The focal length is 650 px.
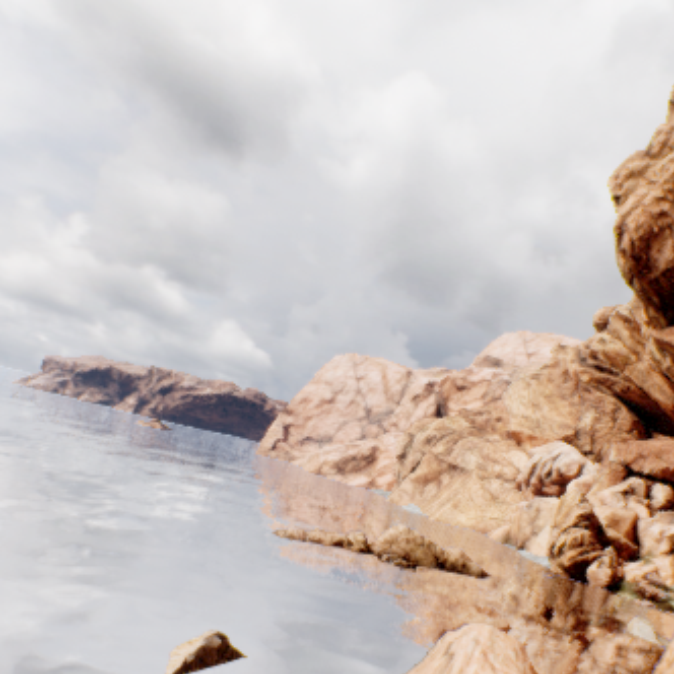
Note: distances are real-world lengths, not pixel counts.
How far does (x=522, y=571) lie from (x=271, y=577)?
3143cm

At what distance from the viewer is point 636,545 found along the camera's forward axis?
63019mm

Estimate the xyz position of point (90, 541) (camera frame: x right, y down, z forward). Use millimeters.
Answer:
(-13485, 11364, 34282)

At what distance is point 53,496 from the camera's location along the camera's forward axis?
44184 millimetres

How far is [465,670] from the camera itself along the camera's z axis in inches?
384

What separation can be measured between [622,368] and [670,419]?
27.0 ft

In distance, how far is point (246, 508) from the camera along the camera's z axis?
2284 inches

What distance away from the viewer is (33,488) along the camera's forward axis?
45.5 metres

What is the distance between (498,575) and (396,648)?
27.9 m

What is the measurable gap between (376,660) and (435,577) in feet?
69.6

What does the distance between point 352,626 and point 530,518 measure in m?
49.3

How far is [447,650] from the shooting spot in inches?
405

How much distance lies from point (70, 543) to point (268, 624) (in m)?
12.8

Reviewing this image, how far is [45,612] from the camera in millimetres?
22617

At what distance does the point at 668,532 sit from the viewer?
61.3m

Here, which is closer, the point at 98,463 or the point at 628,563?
the point at 628,563

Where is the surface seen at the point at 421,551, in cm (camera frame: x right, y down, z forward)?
(659, 1700, 4862)

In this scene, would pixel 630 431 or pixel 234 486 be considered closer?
pixel 234 486

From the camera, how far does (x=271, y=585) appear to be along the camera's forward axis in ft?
109

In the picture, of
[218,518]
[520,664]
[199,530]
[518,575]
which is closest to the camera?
[520,664]

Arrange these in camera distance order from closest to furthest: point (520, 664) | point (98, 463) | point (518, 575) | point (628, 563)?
point (520, 664) < point (518, 575) < point (628, 563) < point (98, 463)

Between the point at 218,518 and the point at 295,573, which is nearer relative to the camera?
the point at 295,573

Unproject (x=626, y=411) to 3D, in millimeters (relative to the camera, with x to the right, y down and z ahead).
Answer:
(35508, 9704, 78814)
